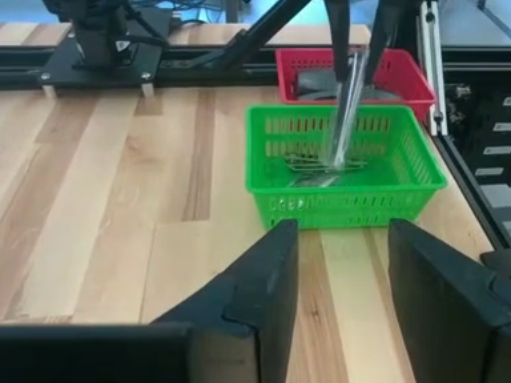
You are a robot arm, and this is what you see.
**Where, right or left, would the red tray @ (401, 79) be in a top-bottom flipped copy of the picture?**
Right.

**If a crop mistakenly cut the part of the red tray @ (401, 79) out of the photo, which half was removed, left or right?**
Right.

